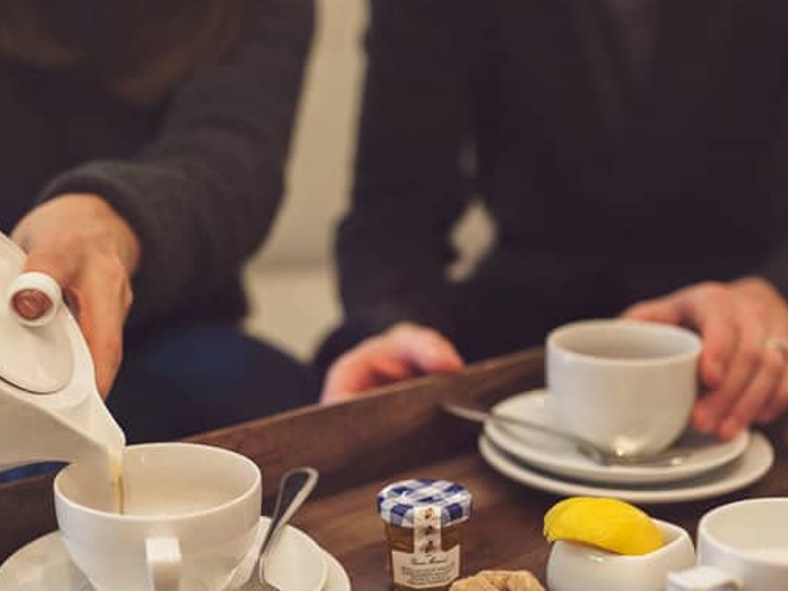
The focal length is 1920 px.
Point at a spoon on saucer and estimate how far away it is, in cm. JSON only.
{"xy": [574, 440], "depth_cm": 104.8}
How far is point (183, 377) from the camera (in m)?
1.311
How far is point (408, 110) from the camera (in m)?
1.449
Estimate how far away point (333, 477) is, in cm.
104.9
